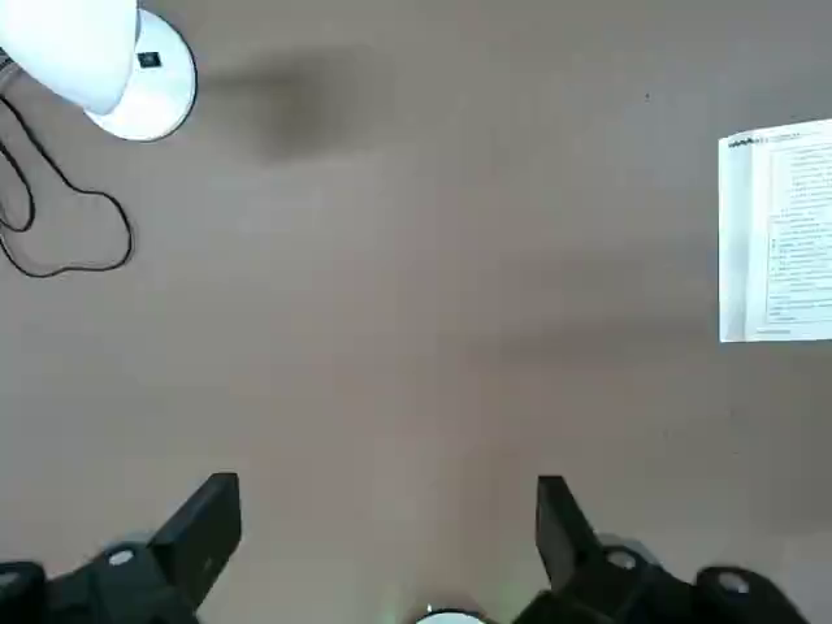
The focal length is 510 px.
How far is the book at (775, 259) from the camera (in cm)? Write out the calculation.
Physical size ≈ 23.8 cm
Endpoints: (775, 128), (775, 339)
Apparent size = 339 - 128 = 211 px
Distance from the camera = focal length × physical size / apparent size = 510 × 23.8 / 211 = 57.5 cm
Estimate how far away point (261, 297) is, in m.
0.618
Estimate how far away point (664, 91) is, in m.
0.555
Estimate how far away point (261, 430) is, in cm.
65.3
